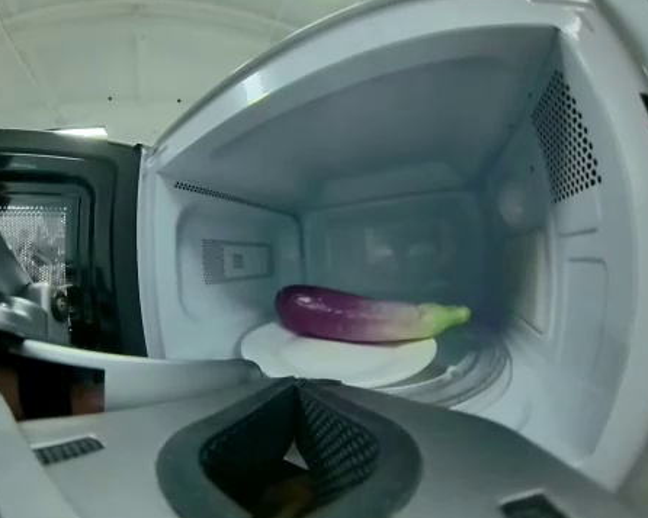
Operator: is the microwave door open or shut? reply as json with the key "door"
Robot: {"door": "open"}
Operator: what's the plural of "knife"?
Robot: knives
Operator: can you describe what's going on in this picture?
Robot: a white microwave stands open with a purple eggplant lying on a white plate inside. parts of a gripper fill the bottom of the view, and the microwave's dark door is swung out to the left.
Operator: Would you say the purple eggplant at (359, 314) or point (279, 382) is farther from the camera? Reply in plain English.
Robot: Of the pair the purple eggplant at (359, 314) and point (279, 382), the one farther out is the purple eggplant at (359, 314).
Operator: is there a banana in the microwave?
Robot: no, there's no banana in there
